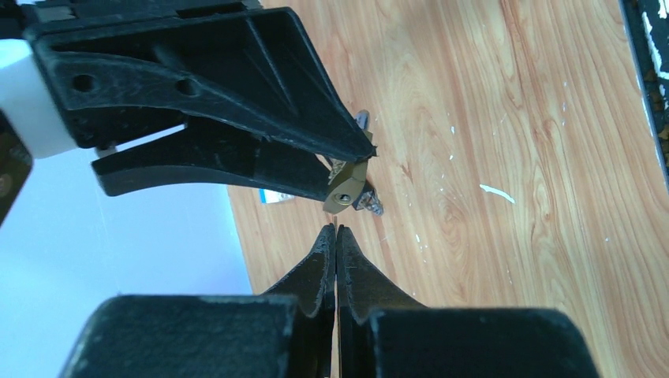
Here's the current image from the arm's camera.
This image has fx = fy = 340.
Question: Tell me how far it is between the spot at (105, 272) and the spot at (420, 124). Report lengths in cm. Number only.
Answer: 61.4

Question: Measure how much further back the spot at (105, 272) is relative to the spot at (272, 166). Report lengths in cm. Number only.
Answer: 43.1

Question: Range to the spot at (220, 194), in cm? Number only.
Answer: 76.8

Question: Camera-to-spot at (577, 292) range, in cm? Number only.
Answer: 26.9

Question: How much is the distance from the spot at (16, 94) to the spot at (272, 166), in cm? Number only.
Answer: 10.7

Question: Tell me the distance between the spot at (57, 150) and the spot at (220, 194). Report lengths in cm. Number only.
Answer: 62.5

Question: Along the viewing direction, how far away is the spot at (420, 124), in cm? Number only.
Answer: 35.2

Question: What depth would a depth sensor at the camera report for the spot at (57, 150), in cm? Number only.
Answer: 15.9

